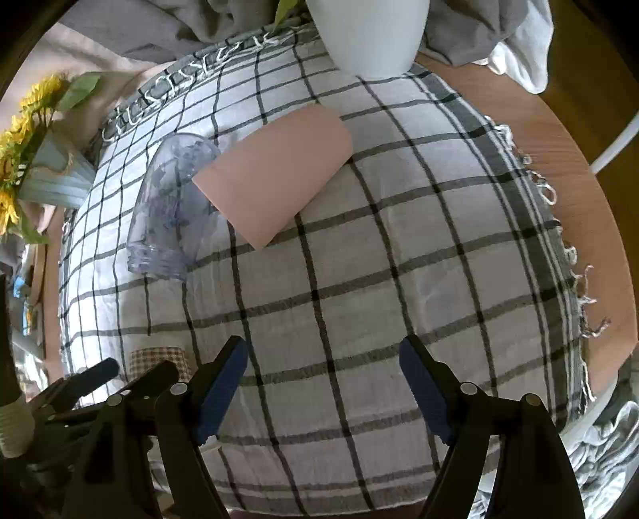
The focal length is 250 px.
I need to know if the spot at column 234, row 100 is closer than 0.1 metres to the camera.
no
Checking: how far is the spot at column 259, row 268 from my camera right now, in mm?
approximately 192 millimetres
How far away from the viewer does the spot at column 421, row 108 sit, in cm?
approximately 20 centimetres
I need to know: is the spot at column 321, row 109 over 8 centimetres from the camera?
yes
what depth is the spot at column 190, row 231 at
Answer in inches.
approximately 7 inches
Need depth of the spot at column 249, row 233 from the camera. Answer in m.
approximately 0.15 metres
